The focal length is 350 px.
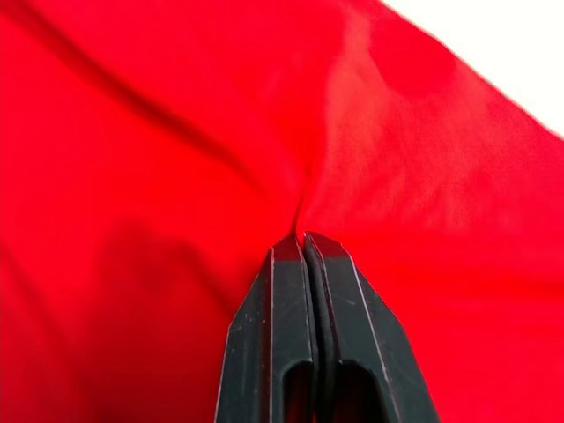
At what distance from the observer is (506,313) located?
10.1cm

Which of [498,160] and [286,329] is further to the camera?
[498,160]

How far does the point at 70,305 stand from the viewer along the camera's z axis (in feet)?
0.312

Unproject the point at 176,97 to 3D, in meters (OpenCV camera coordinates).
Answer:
(-0.036, -0.039, 0.120)

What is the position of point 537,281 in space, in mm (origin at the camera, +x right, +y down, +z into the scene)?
(79, 22, 104)

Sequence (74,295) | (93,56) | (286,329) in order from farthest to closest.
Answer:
1. (93,56)
2. (74,295)
3. (286,329)

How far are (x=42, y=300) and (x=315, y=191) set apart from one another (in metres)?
0.084

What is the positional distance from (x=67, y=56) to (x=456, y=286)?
16.1cm

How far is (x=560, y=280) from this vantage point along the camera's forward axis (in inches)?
3.94

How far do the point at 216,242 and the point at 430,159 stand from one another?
0.076m

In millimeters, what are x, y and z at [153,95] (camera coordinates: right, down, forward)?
(-45, -40, 120)

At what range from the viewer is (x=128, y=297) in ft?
0.312

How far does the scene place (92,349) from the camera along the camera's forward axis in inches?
3.56

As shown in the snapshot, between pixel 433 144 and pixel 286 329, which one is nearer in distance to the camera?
pixel 286 329

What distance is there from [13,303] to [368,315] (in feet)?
0.315

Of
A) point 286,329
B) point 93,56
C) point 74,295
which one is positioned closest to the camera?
point 286,329

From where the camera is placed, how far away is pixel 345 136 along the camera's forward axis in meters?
0.114

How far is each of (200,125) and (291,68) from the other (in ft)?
0.139

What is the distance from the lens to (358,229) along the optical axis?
0.100 m

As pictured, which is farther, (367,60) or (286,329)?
(367,60)

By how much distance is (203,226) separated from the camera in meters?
0.103

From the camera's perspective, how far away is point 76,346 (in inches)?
3.58

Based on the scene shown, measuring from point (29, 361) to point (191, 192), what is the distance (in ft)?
0.202
